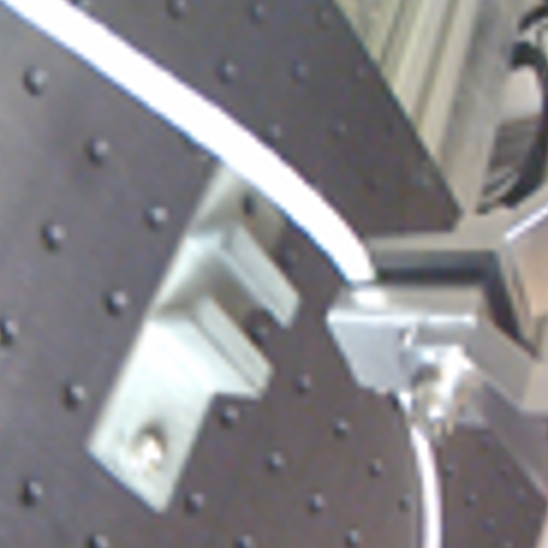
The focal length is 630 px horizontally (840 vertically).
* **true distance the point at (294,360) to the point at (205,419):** 4.1 centimeters
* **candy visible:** no
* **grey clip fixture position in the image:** (193,348)
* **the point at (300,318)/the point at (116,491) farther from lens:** the point at (300,318)
